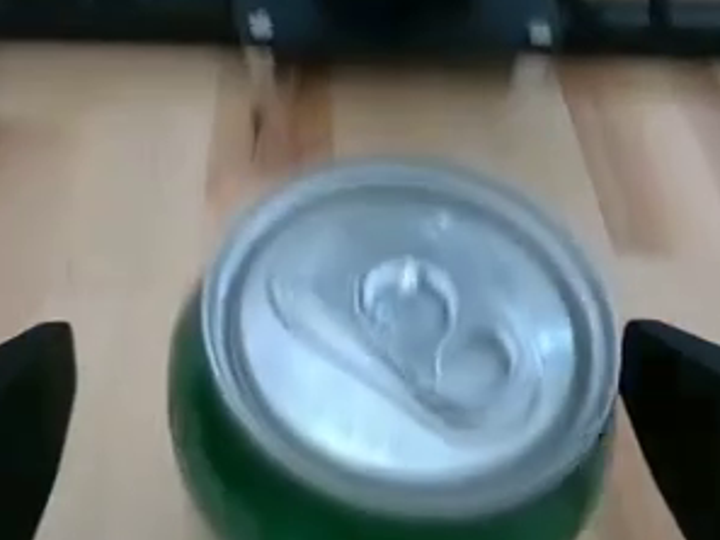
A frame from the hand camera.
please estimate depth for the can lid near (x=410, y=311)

10.5 centimetres.

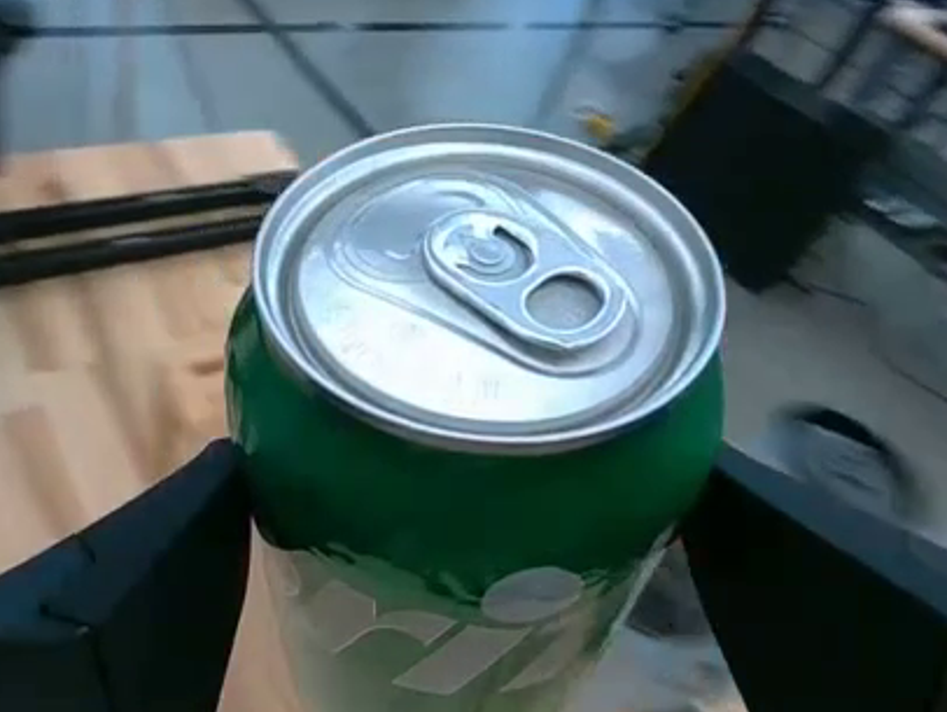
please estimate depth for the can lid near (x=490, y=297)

8.3 centimetres.

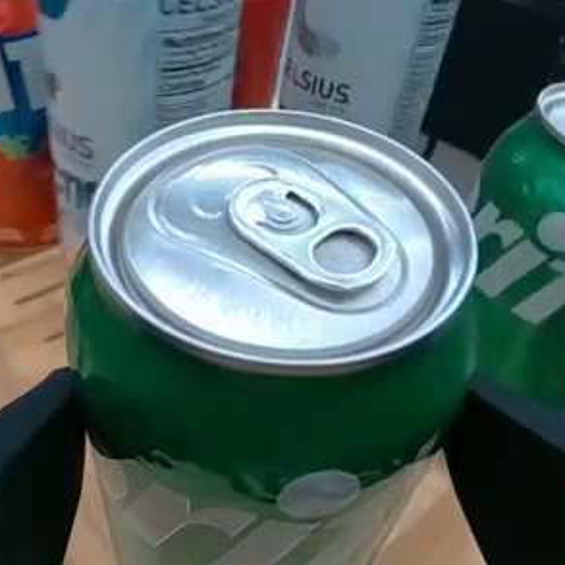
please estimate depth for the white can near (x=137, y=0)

15.2 centimetres.

